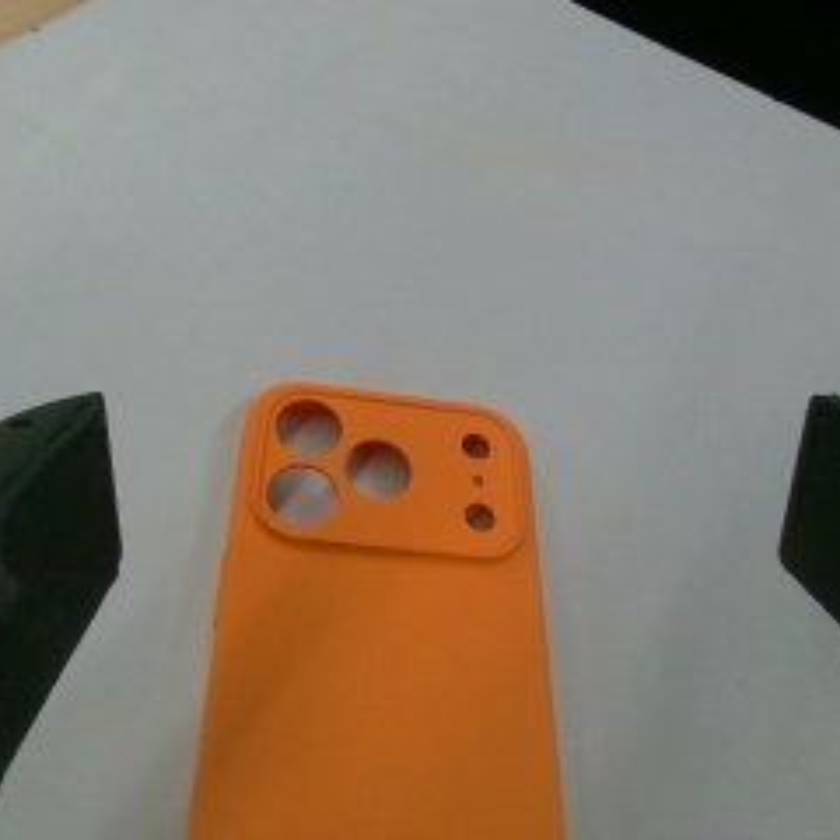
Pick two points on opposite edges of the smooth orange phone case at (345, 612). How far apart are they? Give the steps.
Real span ≈ 7.5 cm
Opposite edges: (218, 612), (544, 612)
Span in the image = 544 − 218 = 326 px
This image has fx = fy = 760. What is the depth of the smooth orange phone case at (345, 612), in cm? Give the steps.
Distance from the camera = focal length × real span / span in the image = 760 × 7.5 / 326 = 17.5 cm
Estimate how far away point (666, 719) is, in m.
0.181
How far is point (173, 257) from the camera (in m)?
0.232
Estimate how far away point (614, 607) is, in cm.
19.4
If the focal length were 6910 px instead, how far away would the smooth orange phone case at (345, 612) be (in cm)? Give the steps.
Distance from the camera = focal length × real span / span in the image = 6910 × 7.5 / 326 = 159.0 cm
